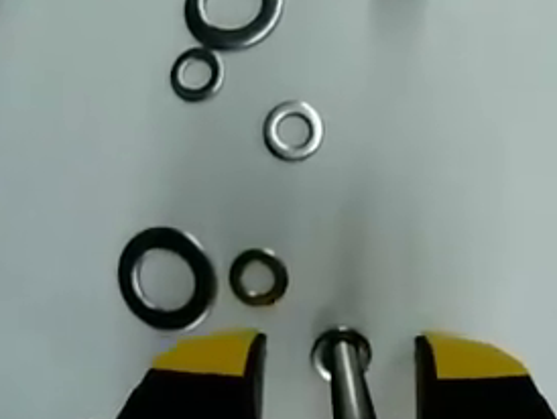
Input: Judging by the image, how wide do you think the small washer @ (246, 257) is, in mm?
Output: 19 millimeters.
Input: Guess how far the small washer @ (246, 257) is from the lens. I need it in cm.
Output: 13.5 centimeters.
